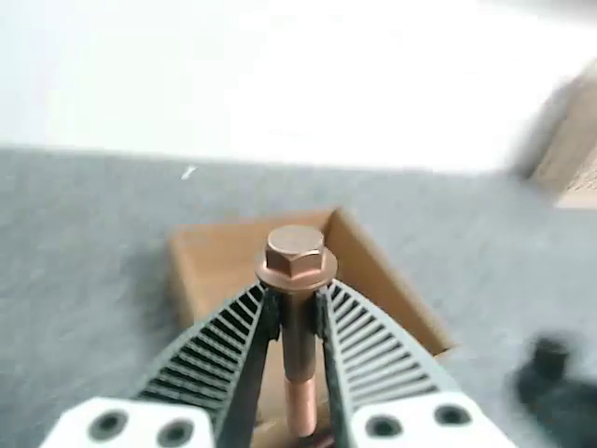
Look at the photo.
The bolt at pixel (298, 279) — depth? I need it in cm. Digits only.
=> 11.5
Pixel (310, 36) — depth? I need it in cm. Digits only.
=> 42.8
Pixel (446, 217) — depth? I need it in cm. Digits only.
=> 50.3
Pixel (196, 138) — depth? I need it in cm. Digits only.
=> 46.7
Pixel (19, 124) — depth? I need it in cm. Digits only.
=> 40.9
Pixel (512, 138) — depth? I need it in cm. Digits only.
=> 58.8
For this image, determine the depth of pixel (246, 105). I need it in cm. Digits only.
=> 45.6
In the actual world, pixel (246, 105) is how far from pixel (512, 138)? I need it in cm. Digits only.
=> 37.7
